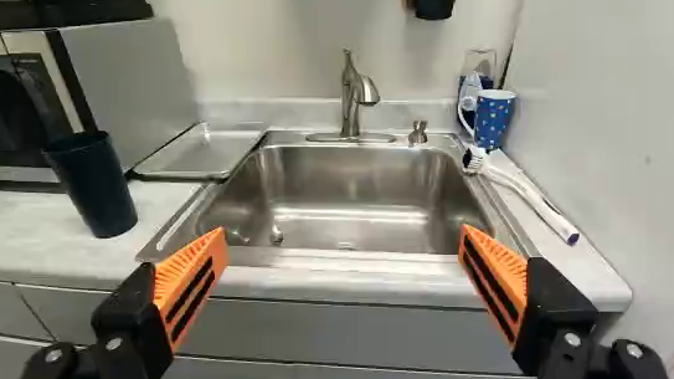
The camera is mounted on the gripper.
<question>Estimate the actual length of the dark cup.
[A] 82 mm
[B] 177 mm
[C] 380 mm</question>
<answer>B</answer>
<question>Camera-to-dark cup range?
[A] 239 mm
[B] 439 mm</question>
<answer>B</answer>
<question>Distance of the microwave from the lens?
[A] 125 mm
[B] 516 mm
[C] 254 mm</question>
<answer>B</answer>
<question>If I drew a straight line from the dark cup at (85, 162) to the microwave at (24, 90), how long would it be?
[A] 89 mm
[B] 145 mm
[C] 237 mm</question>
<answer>C</answer>
